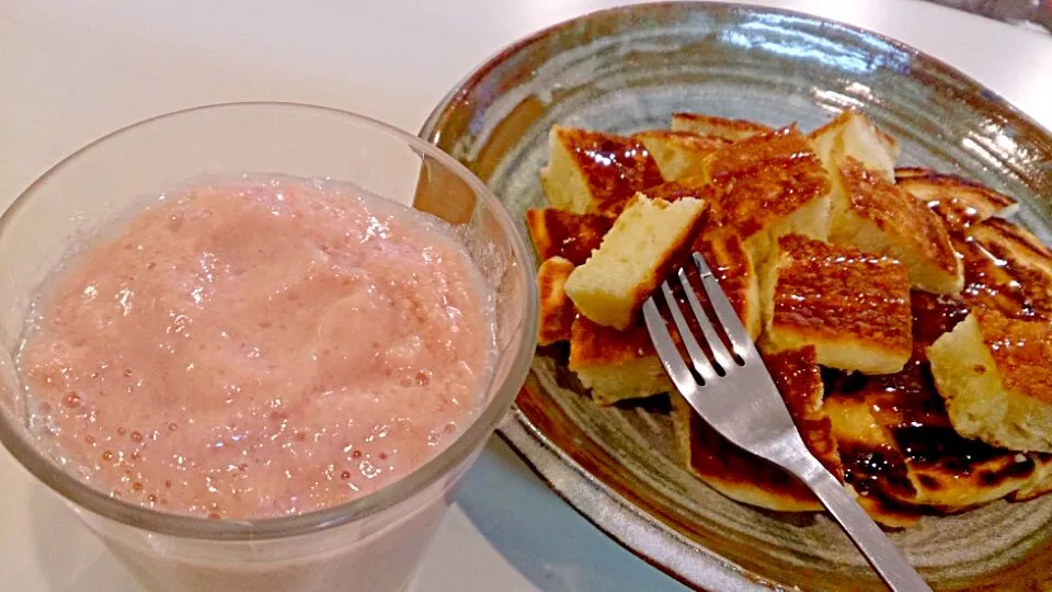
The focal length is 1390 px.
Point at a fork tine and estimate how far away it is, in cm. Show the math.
Location: (723, 309)
Edge pixels: (694, 253), (746, 355)
Size in the image = sqrt((746 - 694)^2 + (355 - 253)^2) = 114 px
Actual size ≈ 2.3 cm
Depth = focal length * actual size / size in the image = 1390 * 2.3 / 114 = 28.0 cm
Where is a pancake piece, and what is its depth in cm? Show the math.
Location: (747, 466)
Edge pixels: (704, 481), (820, 400)
Size in the image = sqrt((820 - 704)^2 + (481 - 400)^2) = 141 px
Actual size ≈ 2.7 cm
Depth = focal length * actual size / size in the image = 1390 * 2.7 / 141 = 26.6 cm
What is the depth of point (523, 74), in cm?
32.0
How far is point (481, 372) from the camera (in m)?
0.228
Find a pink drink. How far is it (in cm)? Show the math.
Location: (260, 349)
Edge pixels: (30, 382), (490, 316)
Size in the image = sqrt((490 - 30)^2 + (382 - 316)^2) = 465 px
Actual size ≈ 7.4 cm
Depth = focal length * actual size / size in the image = 1390 * 7.4 / 465 = 22.1 cm
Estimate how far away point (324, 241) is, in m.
0.240
